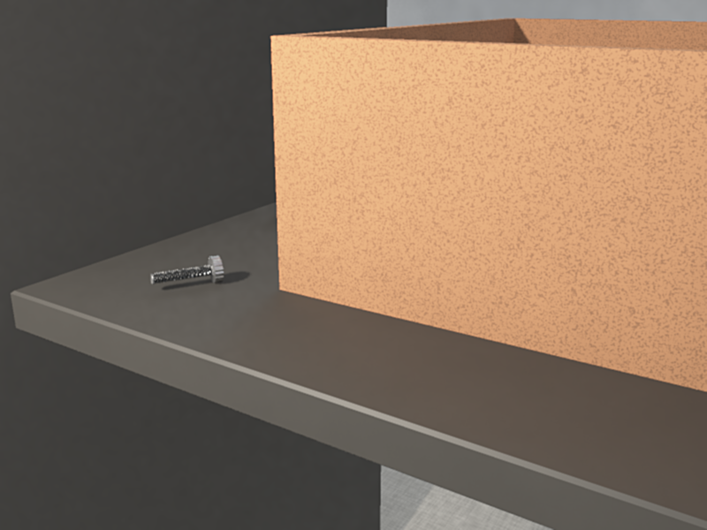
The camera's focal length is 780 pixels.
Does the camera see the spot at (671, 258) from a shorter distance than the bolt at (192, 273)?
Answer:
Yes.
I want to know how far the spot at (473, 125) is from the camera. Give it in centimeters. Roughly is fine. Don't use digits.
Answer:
Forty-three centimetres.
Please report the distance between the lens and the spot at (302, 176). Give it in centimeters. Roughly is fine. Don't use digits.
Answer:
Fifty centimetres.
